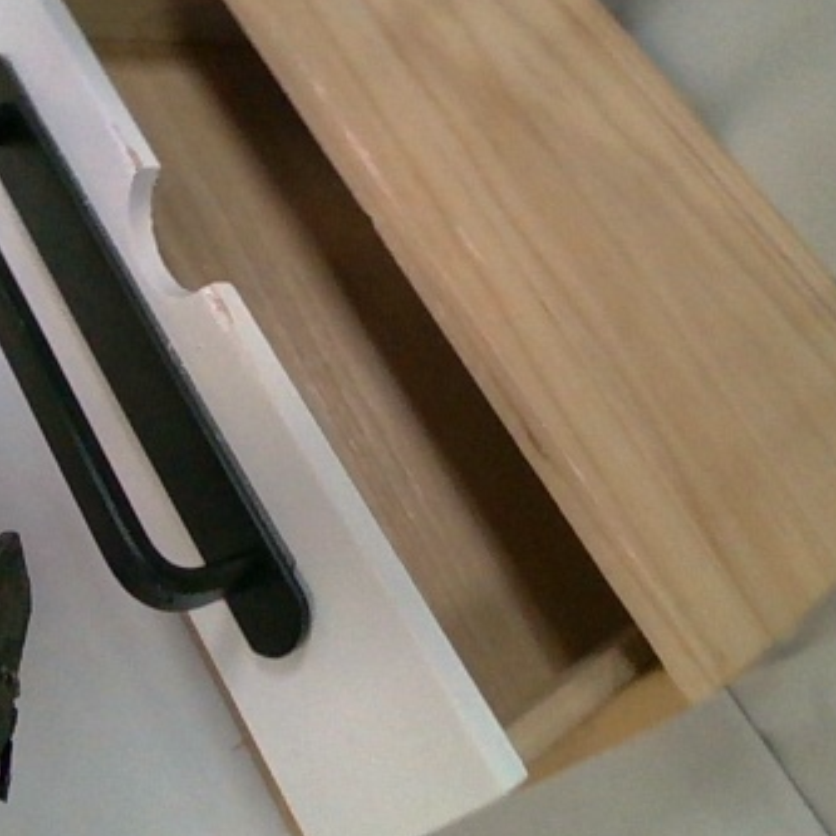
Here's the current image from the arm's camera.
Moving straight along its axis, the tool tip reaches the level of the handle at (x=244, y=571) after 0.11 meters.
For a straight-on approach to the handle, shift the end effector 0.03 meters left and 0.11 meters down.
